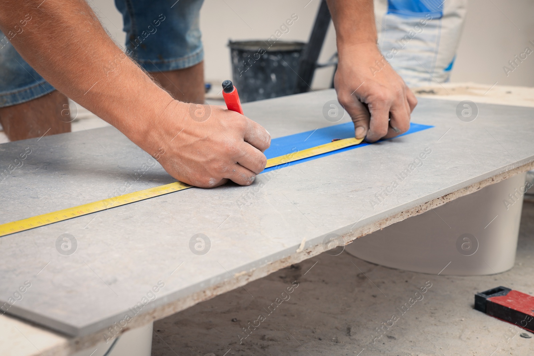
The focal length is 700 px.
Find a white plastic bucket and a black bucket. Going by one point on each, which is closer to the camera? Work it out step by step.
White plastic bucket: pixel (454, 234), depth ≈ 110.1 cm
Black bucket: pixel (265, 67), depth ≈ 226.0 cm
Compare the depths: 110.1 < 226.0
Closer: white plastic bucket
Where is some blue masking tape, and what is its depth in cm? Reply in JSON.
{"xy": [320, 139], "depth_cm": 99.7}
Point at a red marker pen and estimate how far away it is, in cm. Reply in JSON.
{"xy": [232, 97], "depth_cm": 80.1}
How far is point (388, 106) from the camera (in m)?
0.939
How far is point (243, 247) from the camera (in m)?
0.687
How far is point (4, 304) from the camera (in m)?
0.617
